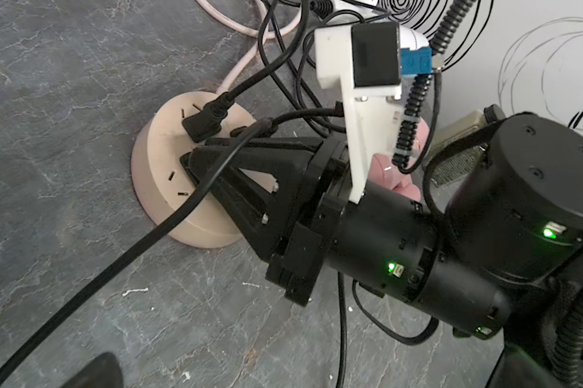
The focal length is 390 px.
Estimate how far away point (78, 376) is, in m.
0.082
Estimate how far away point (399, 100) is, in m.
0.223
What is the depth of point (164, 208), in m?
0.255
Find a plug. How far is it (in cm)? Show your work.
Location: (202, 125)
Edges: (188, 134), (231, 106)
Size in pixels = √((231 - 188)² + (134 - 106)²) = 51 px
Real size ≈ 3.7 cm
Depth = focal length · real size / size in pixels = 390 · 3.7 / 51 = 28.3 cm
